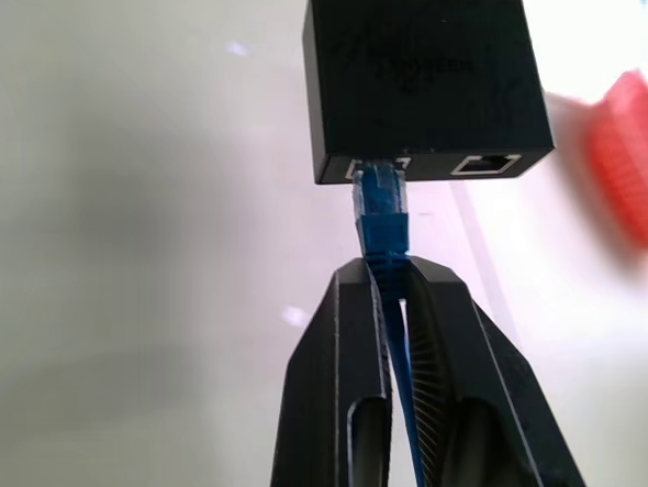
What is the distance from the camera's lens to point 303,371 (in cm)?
6.6

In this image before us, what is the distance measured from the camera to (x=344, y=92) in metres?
0.095

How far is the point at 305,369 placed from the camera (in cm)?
6.6

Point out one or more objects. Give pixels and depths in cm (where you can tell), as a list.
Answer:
- blue Ethernet cable (380,212)
- box (427,79): 9.6 cm

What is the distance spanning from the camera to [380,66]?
0.097 m

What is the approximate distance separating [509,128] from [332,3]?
0.048 meters

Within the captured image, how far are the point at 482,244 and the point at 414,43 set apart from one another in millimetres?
118

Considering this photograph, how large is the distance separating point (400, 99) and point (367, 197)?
2.3cm

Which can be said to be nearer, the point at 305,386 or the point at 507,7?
the point at 305,386

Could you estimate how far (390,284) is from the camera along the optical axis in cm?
9.3

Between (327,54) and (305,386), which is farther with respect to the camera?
(327,54)

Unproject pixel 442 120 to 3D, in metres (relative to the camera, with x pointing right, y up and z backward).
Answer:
(0.026, 0.027, -0.096)

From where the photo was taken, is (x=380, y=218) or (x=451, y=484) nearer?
(x=451, y=484)

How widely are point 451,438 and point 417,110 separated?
6.6 cm

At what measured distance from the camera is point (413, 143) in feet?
0.310

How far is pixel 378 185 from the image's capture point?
0.319 ft

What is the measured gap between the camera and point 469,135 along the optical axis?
0.312 ft

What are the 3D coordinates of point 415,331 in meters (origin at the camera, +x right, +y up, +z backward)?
(0.017, -0.016, -0.079)
